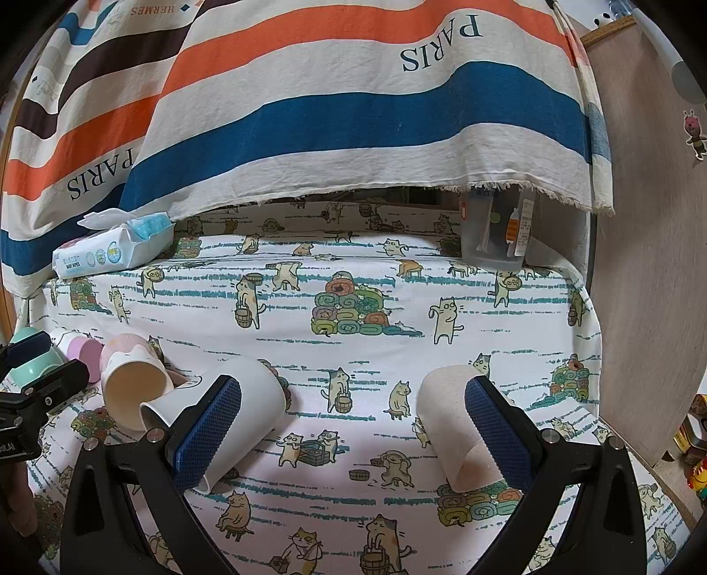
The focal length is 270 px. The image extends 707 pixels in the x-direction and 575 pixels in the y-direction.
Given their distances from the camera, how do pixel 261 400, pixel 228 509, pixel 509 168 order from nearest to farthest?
1. pixel 228 509
2. pixel 509 168
3. pixel 261 400

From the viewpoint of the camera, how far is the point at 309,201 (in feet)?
1.244

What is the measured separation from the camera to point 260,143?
9.70 inches

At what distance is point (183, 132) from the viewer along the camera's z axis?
249mm

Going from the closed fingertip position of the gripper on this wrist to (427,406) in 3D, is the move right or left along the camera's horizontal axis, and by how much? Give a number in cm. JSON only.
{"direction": "right", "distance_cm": 6.6}

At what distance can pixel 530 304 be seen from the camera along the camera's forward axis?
10.39 inches

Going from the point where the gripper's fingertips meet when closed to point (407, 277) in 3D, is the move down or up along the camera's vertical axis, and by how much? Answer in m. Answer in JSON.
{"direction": "up", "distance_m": 0.056}

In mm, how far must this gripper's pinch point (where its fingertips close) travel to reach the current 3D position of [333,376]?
160

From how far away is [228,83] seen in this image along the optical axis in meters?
0.225

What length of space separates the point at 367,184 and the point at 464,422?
0.794 feet

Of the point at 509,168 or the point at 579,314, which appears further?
the point at 579,314

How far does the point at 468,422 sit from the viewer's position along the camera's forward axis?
0.168 m

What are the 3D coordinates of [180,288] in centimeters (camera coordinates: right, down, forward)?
(-18.6, -1.1, 24.9)

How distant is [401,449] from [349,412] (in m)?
0.072

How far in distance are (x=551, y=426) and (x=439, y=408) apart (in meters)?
0.160

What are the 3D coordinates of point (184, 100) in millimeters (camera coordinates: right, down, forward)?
(-216, -252, 224)

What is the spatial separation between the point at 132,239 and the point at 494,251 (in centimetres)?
40.5

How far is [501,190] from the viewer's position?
0.719 feet

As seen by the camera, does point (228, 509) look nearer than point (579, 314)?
Yes

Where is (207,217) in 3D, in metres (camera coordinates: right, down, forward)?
(-0.231, -0.129, 0.372)

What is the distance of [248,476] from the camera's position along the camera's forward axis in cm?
17.7

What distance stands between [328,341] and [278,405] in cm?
8.1

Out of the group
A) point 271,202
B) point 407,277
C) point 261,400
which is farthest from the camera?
point 271,202

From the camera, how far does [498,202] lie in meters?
0.225

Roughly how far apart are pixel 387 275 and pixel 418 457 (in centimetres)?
17.2

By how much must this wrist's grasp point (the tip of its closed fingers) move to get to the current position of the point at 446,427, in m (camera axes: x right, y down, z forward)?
(0.071, 0.064, 0.056)
